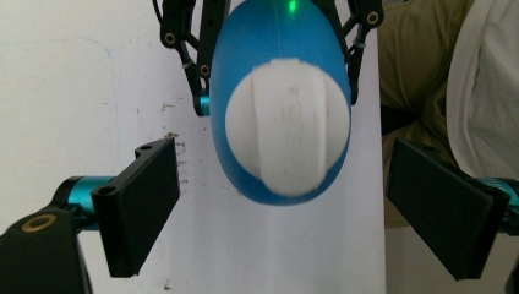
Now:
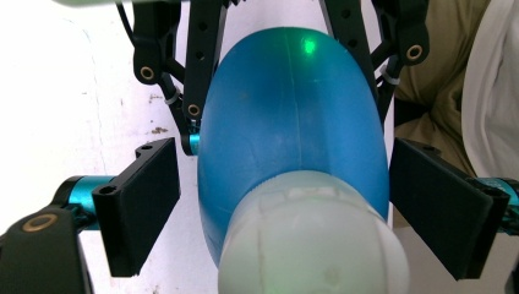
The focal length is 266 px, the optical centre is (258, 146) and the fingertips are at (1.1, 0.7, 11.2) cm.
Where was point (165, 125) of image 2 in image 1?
[177, 130]
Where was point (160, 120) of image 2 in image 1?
[172, 126]
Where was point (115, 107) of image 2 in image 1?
[132, 115]
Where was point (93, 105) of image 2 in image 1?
[112, 114]
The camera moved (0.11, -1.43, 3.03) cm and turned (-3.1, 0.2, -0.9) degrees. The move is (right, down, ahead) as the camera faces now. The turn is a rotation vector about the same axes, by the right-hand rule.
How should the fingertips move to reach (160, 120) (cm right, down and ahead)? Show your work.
Match in image 1: (172, 126)
Lens distortion: small
Without the rotation = (172, 126) rotated by (3.1, -0.2, 0.9) degrees = (171, 110)
Shift in x = 171 − 160 = 11 px
Pixels from centre = 171 − 258 = -87 px
Depth = (focal length × move right − pixels from centre × move ahead) / shift = (266 × 0.11 − (-87) × 3.03) / 11 = (29.26 − (-263.61)) / 11 = 292.87 / 11 = 26.6 cm
Right of the camera = (x − centre x) × depth / focal length = (160 − 258) × 26.6 / 266 = -9.8 cm
Down from the camera = (y − centre y) × depth / focal length = (120 − 146) × 26.6 / 266 = -2.6 cm
Offset = (right, down, depth) − fingertips = (-9.8, -2.6, 26.6) − (1.1, 0.7, 11.2) = (-10.9, -3.3, 15.4) cm
If I closed now, would that point be between the fingertips? no
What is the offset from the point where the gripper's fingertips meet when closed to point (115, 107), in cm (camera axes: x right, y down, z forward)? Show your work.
Match in image 1: (132, 115)
Lens distortion: small
Without the rotation = (132, 115) rotated by (3.1, -0.2, 0.9) degrees = (130, 98)
Shift in x = 130 − 115 = 15 px
Pixels from centre = 130 − 258 = -128 px
Depth = (focal length × move right − pixels from centre × move ahead) / shift = (266 × 0.11 − (-128) × 3.03) / 15 = (29.26 − (-387.84)) / 15 = 417.1 / 15 = 27.8 cm
Right of the camera = (x − centre x) × depth / focal length = (115 − 258) × 27.8 / 266 = -14.9 cm
Down from the camera = (y − centre y) × depth / focal length = (107 − 146) × 27.8 / 266 = -4.1 cm
Offset = (right, down, depth) − fingertips = (-14.9, -4.1, 27.8) − (1.1, 0.7, 11.2) = (-16.0, -4.8, 16.6) cm
If I closed now, would that point be between the fingertips? no
